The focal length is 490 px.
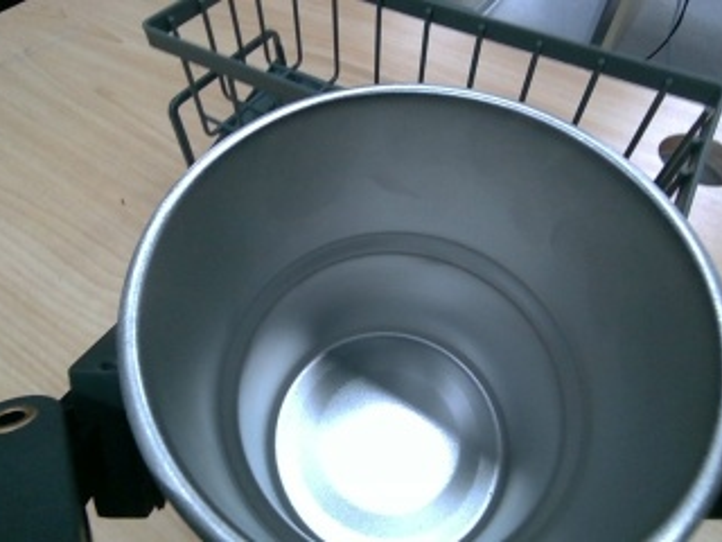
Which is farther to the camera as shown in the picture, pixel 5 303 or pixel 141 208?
pixel 141 208

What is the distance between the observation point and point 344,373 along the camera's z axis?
0.112 metres

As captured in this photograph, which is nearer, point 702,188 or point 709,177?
point 702,188

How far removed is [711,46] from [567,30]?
1.559 ft

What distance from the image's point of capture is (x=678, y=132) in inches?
13.08

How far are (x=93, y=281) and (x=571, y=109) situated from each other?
1.066 ft

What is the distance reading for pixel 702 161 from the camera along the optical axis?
166mm

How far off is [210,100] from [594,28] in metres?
1.632

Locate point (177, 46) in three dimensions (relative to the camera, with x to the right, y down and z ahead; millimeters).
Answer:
(-80, -98, 212)

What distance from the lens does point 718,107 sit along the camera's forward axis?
0.184 meters

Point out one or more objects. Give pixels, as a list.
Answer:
- cup [429,328]

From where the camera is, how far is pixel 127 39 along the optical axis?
15.88 inches

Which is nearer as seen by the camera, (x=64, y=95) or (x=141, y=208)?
(x=141, y=208)

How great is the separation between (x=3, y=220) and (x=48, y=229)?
0.031 m

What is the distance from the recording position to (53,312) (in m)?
0.252

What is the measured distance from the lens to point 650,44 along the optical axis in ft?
5.059

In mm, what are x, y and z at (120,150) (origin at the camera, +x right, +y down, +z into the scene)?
(-160, -80, 324)

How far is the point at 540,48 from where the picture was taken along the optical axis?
22.8cm
